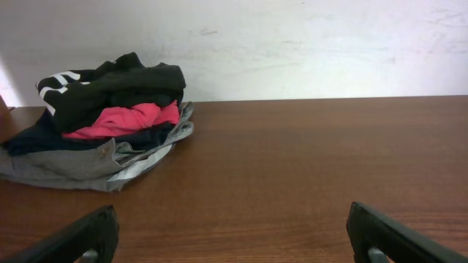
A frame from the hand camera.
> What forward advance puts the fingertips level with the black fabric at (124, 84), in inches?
11.6 in more.
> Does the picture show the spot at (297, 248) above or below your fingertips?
In the picture, the spot at (297, 248) is below the fingertips.
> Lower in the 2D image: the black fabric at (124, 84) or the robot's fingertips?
The robot's fingertips are lower in the 2D image.
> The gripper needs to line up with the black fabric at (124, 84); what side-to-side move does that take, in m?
It's 0.173 m left.
